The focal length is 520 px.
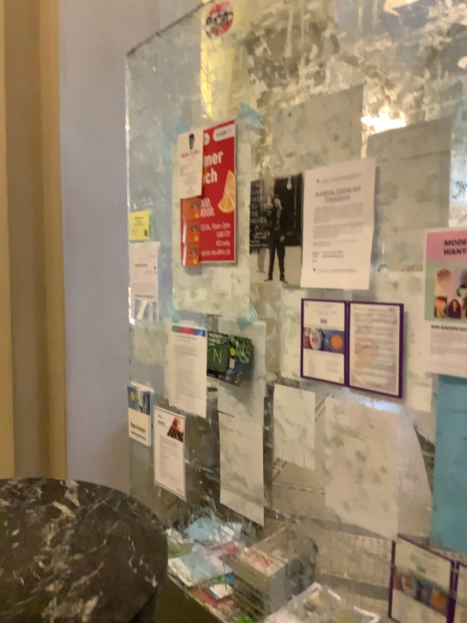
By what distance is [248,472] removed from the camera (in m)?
1.58

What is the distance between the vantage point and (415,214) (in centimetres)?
112

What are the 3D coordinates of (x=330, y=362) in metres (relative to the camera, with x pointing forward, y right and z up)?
(1.29, 0.24, -0.14)

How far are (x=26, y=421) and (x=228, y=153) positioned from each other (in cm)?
177

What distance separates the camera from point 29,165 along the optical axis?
2498 millimetres

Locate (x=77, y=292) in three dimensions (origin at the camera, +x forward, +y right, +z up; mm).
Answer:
(2551, -762, 62)

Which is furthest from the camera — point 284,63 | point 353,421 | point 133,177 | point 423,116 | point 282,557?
point 133,177

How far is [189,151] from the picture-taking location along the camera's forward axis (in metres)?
1.73

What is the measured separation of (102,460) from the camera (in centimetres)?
265

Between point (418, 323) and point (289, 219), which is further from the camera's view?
point (289, 219)

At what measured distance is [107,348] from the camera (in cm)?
260

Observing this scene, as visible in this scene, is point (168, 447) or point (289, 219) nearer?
point (289, 219)

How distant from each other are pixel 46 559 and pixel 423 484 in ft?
2.58

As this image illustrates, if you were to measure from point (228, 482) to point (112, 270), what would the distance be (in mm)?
1312

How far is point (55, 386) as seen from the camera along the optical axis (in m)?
2.55

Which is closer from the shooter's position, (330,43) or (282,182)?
(330,43)

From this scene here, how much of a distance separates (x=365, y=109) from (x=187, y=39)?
0.80 m

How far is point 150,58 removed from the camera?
1.91m

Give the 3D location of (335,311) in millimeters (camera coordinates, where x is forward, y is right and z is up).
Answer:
(1260, 251, -17)

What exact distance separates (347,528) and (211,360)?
2.07 ft

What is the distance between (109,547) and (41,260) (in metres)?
1.92

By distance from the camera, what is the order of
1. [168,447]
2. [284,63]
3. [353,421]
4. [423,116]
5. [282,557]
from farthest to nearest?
[168,447]
[282,557]
[284,63]
[353,421]
[423,116]

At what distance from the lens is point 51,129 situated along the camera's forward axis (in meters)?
2.44
